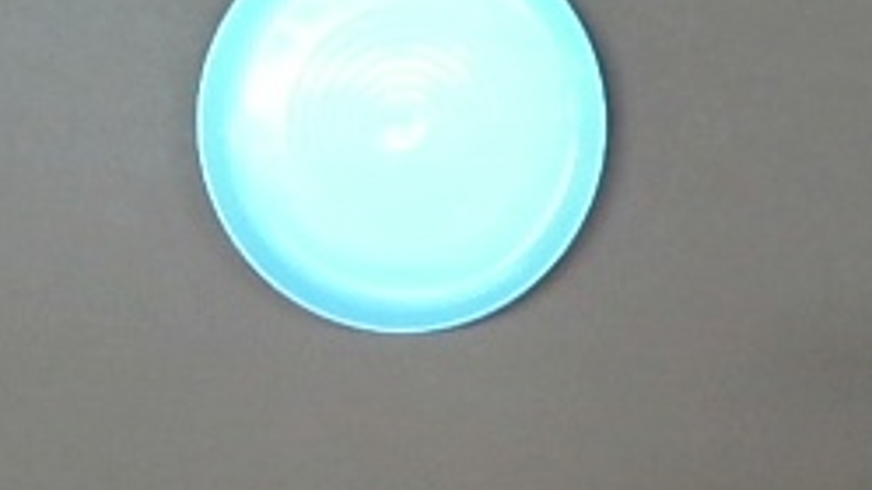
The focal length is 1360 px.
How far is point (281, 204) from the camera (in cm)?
62.7
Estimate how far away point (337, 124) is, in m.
0.619
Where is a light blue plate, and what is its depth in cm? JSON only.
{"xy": [400, 78], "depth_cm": 61.3}
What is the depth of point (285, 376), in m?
0.649
